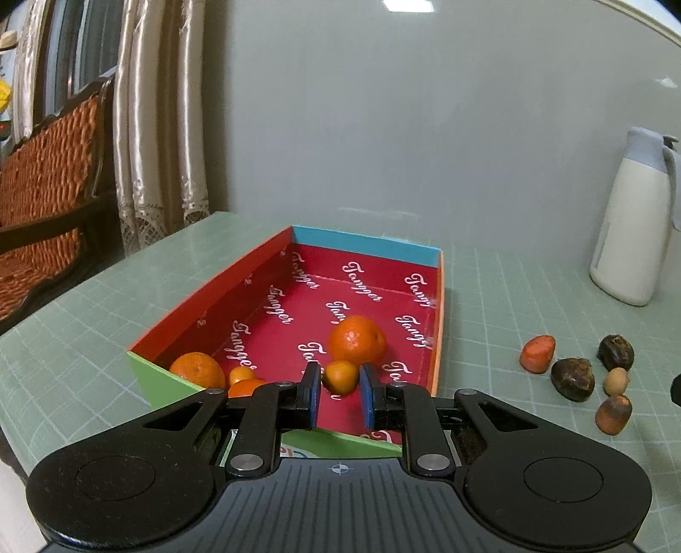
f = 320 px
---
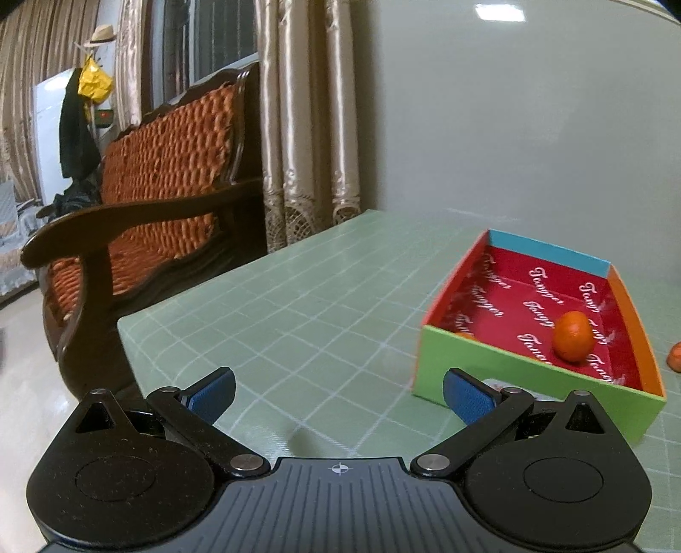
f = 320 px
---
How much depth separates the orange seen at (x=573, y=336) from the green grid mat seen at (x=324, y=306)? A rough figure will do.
Along the optical axis, the green grid mat seen at (x=324, y=306) is offset behind the orange seen at (x=573, y=336) by 11 cm.
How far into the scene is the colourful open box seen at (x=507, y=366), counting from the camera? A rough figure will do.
In camera coordinates, the colourful open box seen at (x=507, y=366) has a depth of 15 cm.
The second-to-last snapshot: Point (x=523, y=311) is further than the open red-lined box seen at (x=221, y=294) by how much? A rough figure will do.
The depth gap between the open red-lined box seen at (x=221, y=294) and the farther point (x=523, y=311) is 8 cm.
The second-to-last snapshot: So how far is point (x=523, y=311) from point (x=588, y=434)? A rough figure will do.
Taking depth into account, point (x=523, y=311) and point (x=588, y=434) are 18 cm apart.
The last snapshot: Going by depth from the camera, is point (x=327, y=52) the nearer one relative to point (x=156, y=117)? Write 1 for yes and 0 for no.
1
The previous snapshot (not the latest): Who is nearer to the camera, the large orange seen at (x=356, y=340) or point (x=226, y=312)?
Between the large orange seen at (x=356, y=340) and point (x=226, y=312), the one closer to the camera is the large orange seen at (x=356, y=340).
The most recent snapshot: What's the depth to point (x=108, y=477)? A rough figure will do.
Relative to the camera, point (x=108, y=477) sits at a depth of 5 cm.
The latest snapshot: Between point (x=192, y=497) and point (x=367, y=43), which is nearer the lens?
Of point (x=367, y=43) and point (x=192, y=497), the shallower in depth is point (x=192, y=497).
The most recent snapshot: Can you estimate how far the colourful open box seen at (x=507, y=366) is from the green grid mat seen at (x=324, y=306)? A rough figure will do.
The actual distance between the green grid mat seen at (x=324, y=306) and the colourful open box seen at (x=507, y=366) is close to 20 cm.
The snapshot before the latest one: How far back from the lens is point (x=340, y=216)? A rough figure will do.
The camera sees point (x=340, y=216) at a depth of 60 cm.
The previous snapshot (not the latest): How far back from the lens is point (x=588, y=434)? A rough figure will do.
The distance from the camera to point (x=588, y=434) is 17 cm.
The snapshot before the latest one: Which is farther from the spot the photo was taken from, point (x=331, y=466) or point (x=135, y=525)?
Depth comparison of point (x=331, y=466) and point (x=135, y=525): the farther is point (x=331, y=466).
